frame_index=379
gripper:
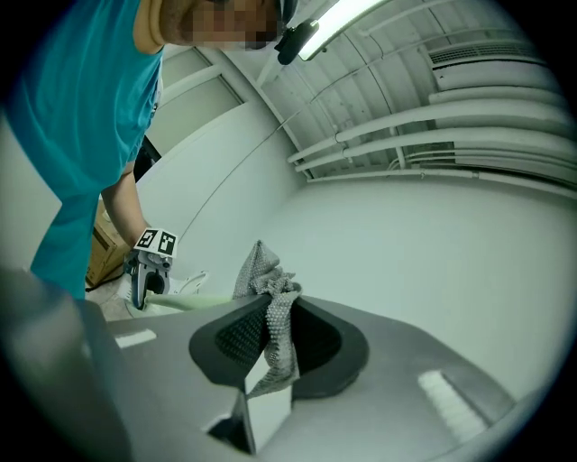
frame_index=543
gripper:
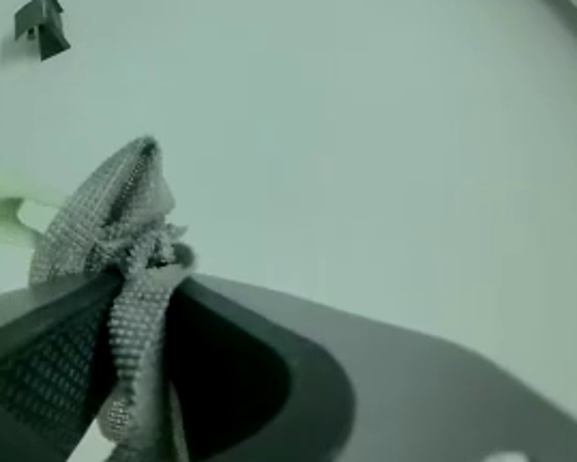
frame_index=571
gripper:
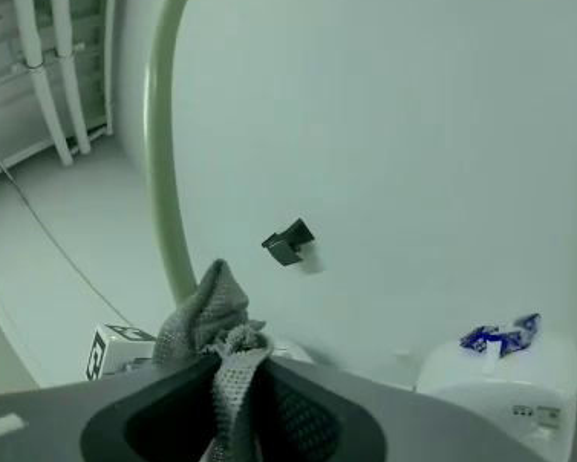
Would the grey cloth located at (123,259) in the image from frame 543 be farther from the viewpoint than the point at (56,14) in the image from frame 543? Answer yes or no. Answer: no
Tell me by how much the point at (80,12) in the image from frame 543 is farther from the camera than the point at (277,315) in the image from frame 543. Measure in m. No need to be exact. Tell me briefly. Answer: 0.5 m more distance.
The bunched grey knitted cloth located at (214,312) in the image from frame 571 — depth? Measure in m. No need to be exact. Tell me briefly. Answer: 0.1 m from the camera.
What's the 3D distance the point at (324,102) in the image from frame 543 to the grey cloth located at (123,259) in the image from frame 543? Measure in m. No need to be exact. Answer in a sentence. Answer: It's about 0.6 m.
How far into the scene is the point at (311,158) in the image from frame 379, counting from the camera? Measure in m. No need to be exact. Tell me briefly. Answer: Somewhere near 1.9 m.
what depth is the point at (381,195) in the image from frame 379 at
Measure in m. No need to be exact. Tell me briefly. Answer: Close to 0.9 m.
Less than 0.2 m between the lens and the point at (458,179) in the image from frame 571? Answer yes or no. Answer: no
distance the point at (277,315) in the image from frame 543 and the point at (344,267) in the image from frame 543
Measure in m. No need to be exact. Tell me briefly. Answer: Roughly 0.5 m.
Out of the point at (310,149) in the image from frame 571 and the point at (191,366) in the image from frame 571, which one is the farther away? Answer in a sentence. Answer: The point at (310,149) in the image from frame 571 is the more distant one.
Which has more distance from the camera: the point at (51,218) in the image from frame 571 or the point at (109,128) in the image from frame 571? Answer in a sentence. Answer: The point at (109,128) in the image from frame 571 sits farther back.
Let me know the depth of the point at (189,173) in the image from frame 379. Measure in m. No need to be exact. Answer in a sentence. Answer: Its depth is about 1.4 m.
